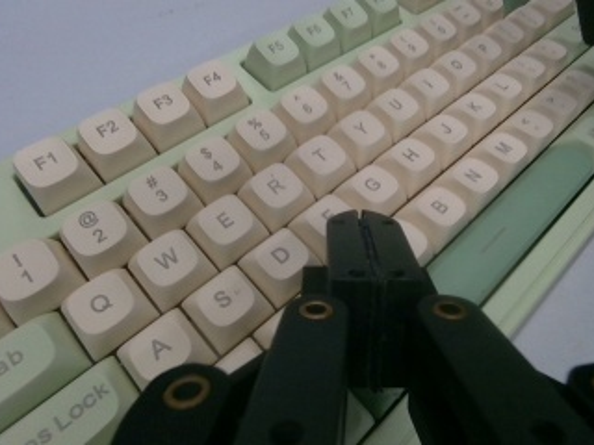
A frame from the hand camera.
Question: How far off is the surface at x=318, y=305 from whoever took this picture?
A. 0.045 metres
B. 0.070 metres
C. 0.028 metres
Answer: B

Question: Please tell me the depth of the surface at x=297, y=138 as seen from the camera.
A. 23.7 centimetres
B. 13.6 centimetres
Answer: B

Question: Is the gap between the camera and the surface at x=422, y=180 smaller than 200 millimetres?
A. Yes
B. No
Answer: A

